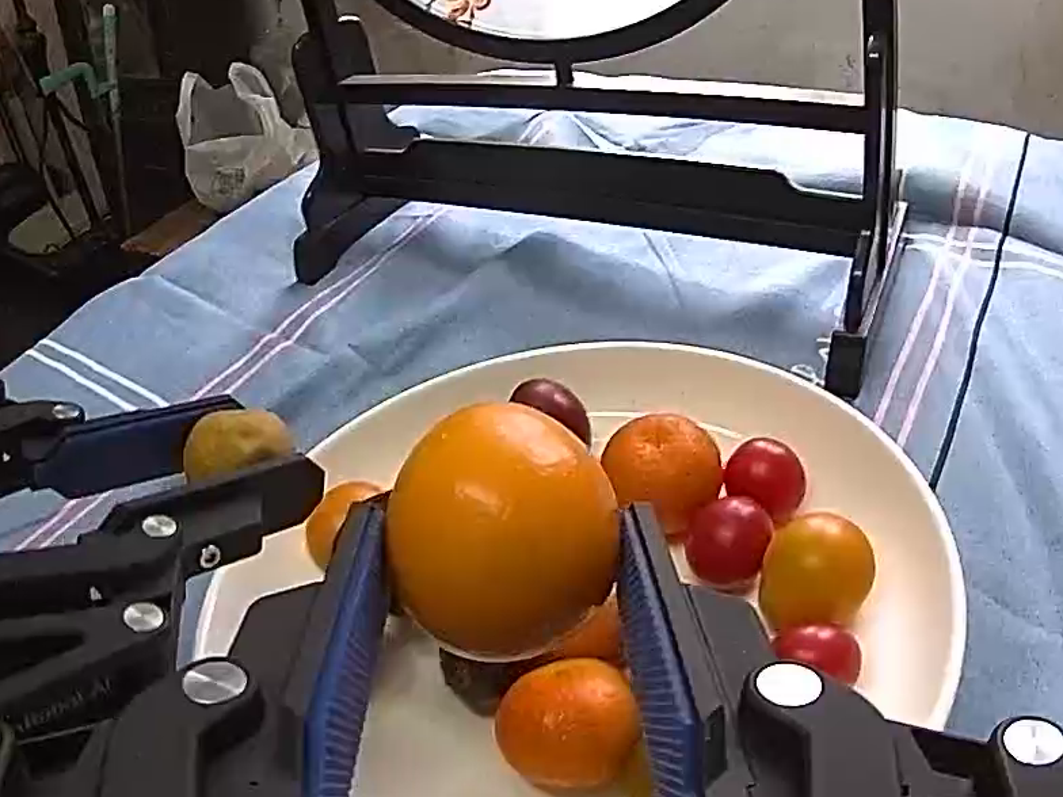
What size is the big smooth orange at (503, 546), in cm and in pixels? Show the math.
Physical size ~ 4.0 cm
Edge pixels: (503, 400), (503, 660)
Size in pixels = 660 - 400 = 260 px
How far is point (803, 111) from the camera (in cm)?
37.0
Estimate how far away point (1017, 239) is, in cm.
42.0
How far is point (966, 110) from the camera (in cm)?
93.4
